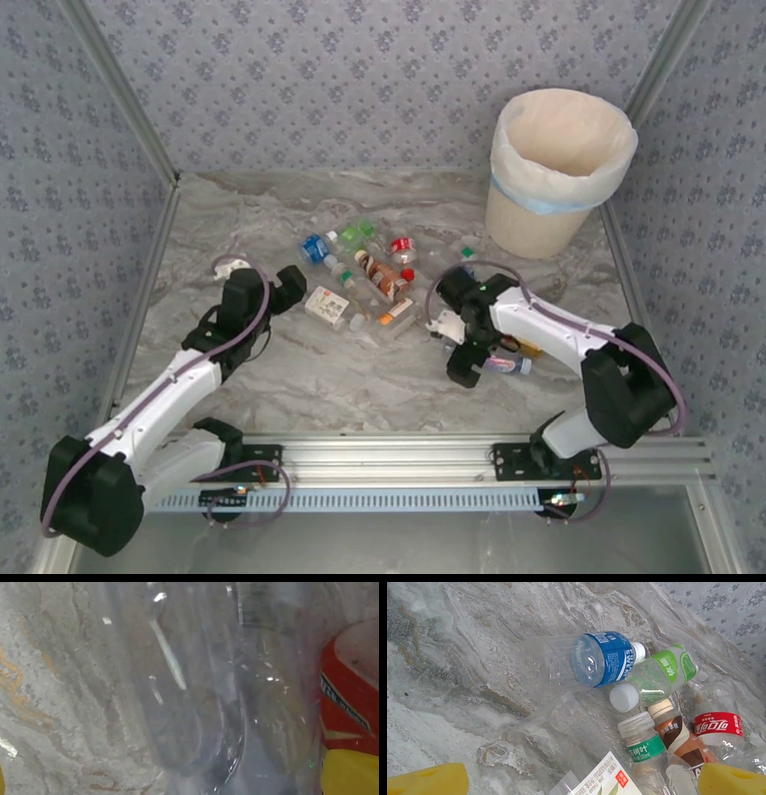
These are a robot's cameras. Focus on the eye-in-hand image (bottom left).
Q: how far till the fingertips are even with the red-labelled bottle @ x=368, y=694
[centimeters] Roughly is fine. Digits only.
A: 1
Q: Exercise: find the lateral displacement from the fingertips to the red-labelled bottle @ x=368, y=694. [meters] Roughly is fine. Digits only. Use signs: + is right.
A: +0.06
